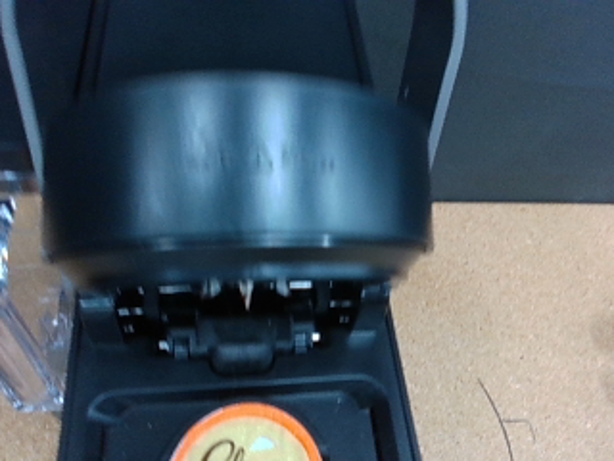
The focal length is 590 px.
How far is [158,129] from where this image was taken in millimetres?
121

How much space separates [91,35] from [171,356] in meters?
0.14

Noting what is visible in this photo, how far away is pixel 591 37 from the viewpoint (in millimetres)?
428

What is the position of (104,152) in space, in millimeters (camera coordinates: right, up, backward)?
(-45, 16, -125)

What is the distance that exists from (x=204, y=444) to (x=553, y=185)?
1.701 feet

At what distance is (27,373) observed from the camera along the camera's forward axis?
0.28 meters

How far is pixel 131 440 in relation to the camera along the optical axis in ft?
0.66

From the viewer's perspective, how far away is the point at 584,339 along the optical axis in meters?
0.55

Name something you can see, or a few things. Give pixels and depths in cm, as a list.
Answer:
- pod (244, 440): 18.9 cm

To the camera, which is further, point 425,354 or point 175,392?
point 425,354

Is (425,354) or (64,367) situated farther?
(425,354)

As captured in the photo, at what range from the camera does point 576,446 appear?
49.3 cm

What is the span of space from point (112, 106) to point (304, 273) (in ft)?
0.18

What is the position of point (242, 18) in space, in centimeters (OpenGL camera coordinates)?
(-3.3, 9.6, -26.8)

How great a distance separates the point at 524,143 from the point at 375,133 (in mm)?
445

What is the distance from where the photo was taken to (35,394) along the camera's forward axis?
0.30 meters

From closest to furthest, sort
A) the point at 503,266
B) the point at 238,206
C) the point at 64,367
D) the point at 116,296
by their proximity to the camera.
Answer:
1. the point at 238,206
2. the point at 116,296
3. the point at 64,367
4. the point at 503,266

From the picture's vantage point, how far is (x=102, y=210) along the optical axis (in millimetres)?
125
